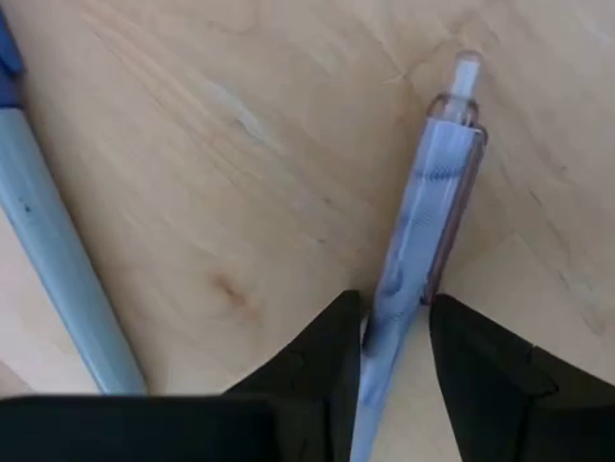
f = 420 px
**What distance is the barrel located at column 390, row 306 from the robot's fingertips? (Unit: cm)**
1.7 centimetres.

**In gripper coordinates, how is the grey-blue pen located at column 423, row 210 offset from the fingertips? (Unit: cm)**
0.4 centimetres right, 3.1 centimetres up, 1.5 centimetres back.

